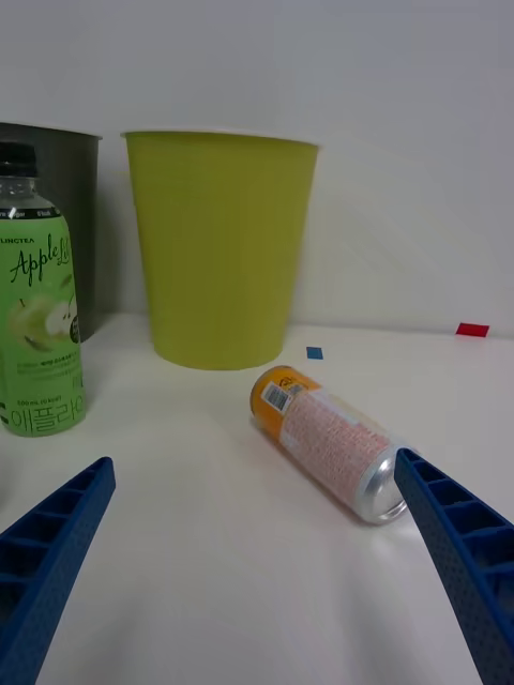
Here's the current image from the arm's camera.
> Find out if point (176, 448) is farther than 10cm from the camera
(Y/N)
Y
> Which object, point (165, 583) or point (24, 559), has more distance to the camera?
point (165, 583)
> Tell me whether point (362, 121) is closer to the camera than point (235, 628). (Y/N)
N
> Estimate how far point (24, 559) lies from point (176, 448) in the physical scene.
21.9cm
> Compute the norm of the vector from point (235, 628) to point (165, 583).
4.2cm
